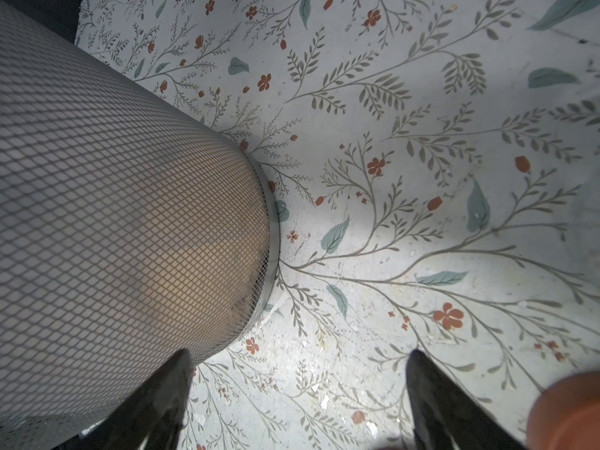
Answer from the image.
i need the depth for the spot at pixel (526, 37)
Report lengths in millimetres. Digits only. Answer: 151
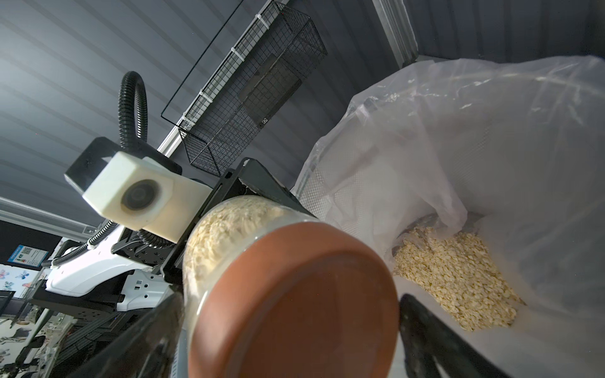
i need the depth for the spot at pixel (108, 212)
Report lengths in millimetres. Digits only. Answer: 109
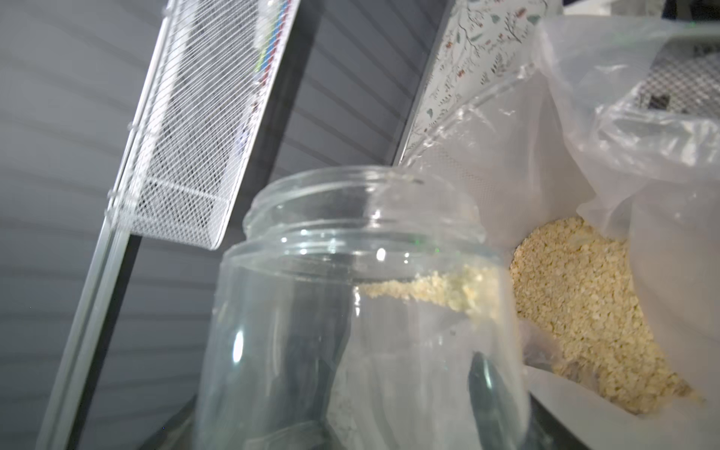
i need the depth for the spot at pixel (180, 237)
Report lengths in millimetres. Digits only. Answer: 321
